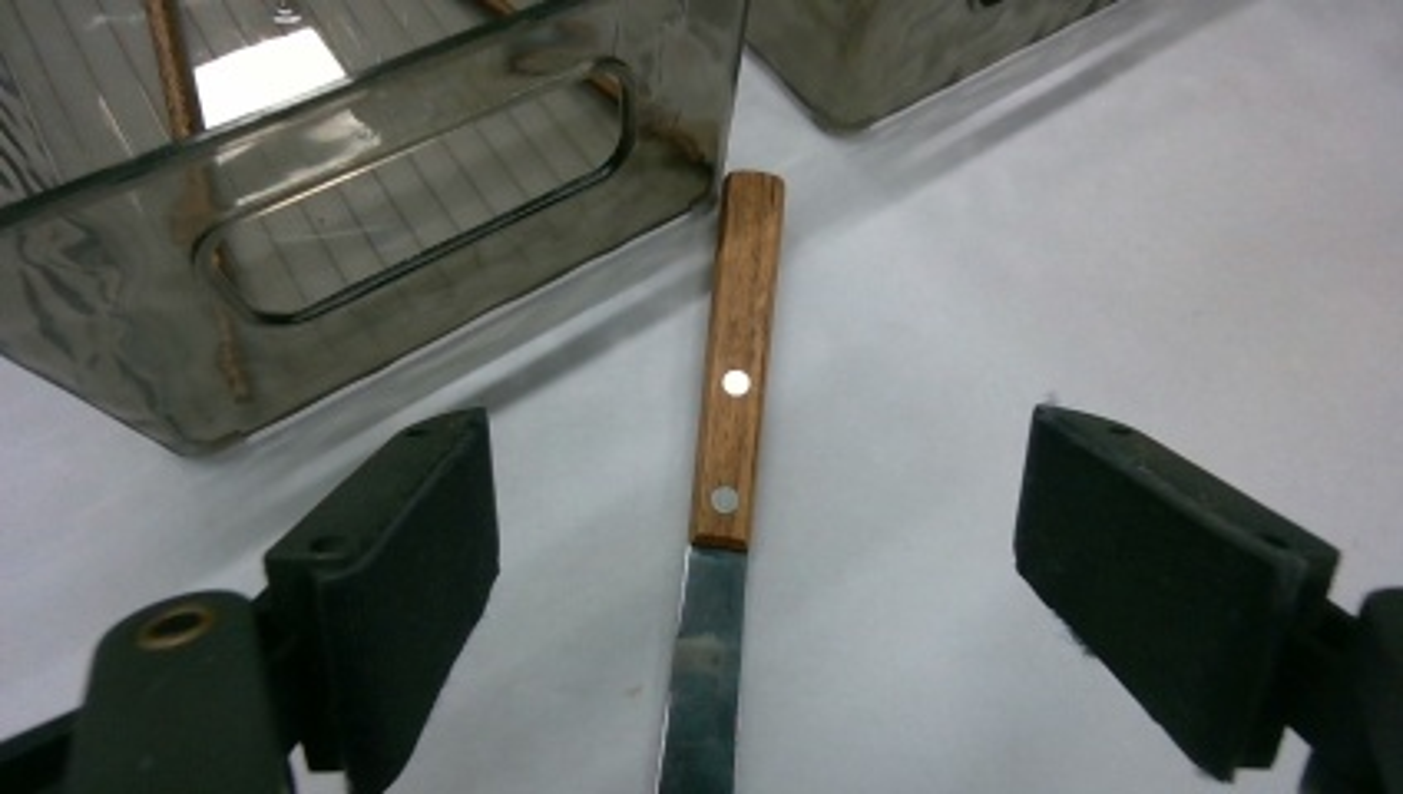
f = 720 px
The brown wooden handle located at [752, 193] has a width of 14 millimetres.
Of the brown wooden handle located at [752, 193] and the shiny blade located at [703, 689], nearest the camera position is the shiny blade.
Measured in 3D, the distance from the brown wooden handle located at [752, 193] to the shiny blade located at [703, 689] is 118 millimetres.
